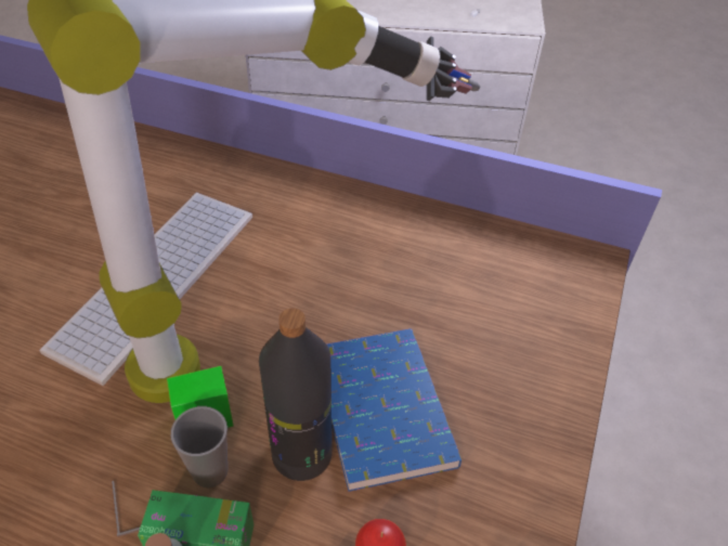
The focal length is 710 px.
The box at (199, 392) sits 39.0 inches from the camera.
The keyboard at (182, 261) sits 49.5 inches from the camera.
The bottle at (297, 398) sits 33.3 inches from the camera.
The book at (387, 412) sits 41.6 inches from the camera.
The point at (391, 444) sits 40.2 inches from the camera.
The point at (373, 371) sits 43.5 inches from the camera.
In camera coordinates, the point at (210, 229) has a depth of 51.8 inches.
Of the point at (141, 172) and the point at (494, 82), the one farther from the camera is the point at (494, 82).
